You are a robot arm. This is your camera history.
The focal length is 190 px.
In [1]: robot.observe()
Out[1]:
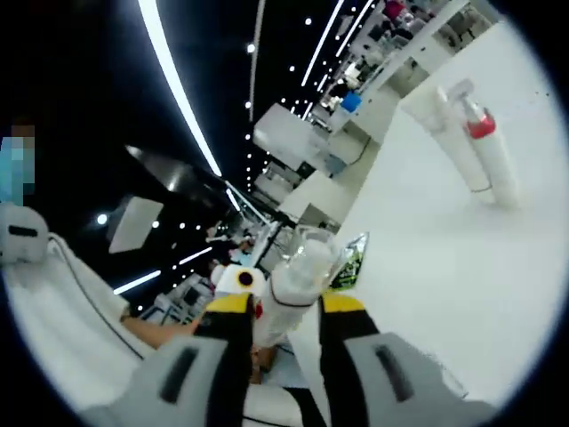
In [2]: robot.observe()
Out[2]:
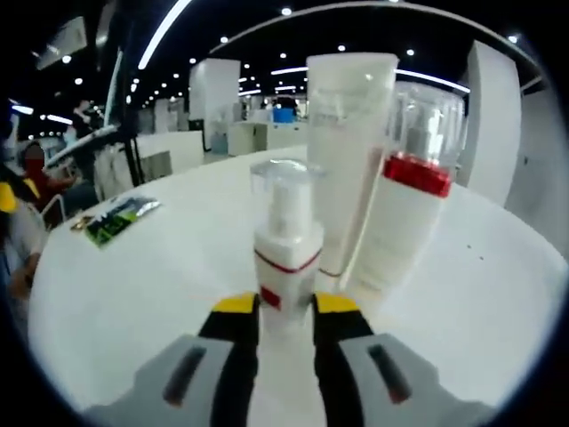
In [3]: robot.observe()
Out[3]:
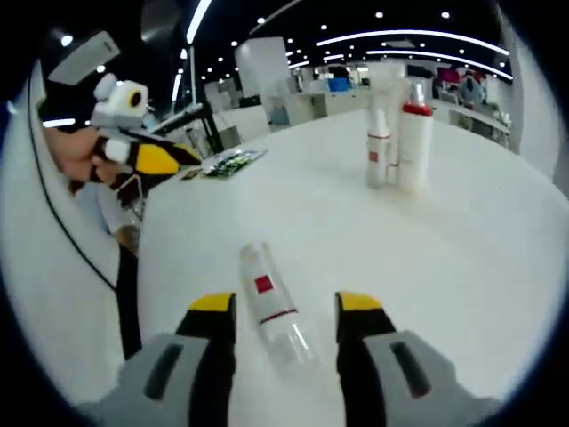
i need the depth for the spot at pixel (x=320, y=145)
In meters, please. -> approximately 0.44 meters
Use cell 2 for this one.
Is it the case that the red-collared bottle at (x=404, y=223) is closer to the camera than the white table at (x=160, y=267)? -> yes
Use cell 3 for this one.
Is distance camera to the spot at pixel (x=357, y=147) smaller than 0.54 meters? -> yes
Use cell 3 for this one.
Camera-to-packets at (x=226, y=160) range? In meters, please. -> approximately 0.48 meters
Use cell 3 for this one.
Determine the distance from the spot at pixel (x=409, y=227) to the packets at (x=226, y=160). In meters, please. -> approximately 0.45 meters
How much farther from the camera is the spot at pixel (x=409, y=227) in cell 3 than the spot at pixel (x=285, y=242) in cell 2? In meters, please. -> 0.10 meters
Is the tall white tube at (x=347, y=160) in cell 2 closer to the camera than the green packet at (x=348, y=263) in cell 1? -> yes
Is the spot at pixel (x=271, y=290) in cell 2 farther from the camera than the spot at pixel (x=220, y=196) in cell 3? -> no
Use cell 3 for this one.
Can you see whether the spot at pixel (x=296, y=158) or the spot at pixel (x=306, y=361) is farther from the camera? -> the spot at pixel (x=296, y=158)
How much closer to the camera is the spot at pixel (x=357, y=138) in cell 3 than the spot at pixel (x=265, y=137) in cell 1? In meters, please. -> 4.01 meters
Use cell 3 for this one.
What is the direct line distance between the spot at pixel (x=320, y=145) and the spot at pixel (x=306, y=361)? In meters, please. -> approximately 0.43 meters
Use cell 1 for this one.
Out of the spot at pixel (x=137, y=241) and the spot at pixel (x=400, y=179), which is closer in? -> the spot at pixel (x=400, y=179)
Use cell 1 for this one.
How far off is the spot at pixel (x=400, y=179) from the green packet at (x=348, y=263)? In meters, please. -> approximately 0.26 meters
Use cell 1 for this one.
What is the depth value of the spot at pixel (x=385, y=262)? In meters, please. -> approximately 0.31 meters
